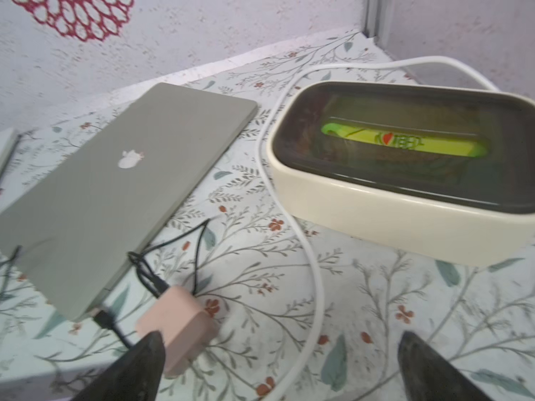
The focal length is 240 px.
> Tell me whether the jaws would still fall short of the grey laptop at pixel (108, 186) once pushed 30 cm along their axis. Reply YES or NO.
NO
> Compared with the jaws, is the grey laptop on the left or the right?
left
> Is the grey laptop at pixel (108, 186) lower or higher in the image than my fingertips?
higher
